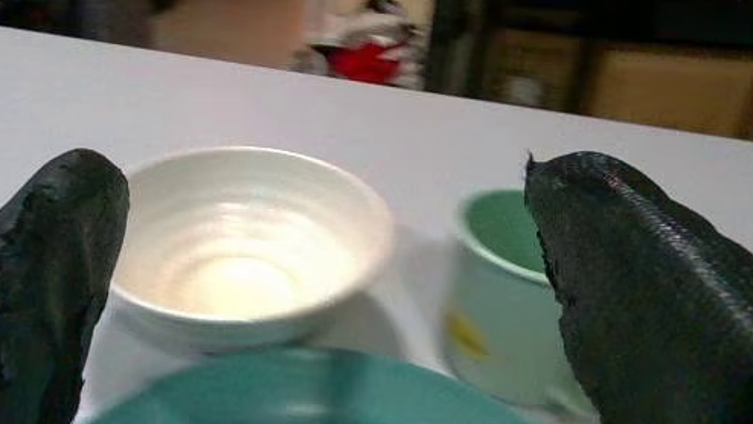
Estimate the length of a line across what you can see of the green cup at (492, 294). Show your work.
Physical span ≈ 9.2 cm
Opposite edges: (464, 202), (527, 405)
Apparent span = √((527 - 464)² + (405 - 202)²) = 213 px
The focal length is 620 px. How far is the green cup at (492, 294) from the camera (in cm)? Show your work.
Distance = focal length × physical span / apparent span = 620 × 9.2 / 213 = 26.8 cm
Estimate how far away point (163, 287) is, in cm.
33.0
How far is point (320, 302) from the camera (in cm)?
25.9
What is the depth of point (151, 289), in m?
0.323
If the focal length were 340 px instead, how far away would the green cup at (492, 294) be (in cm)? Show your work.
Distance = focal length × physical span / apparent span = 340 × 9.2 / 213 = 14.7 cm
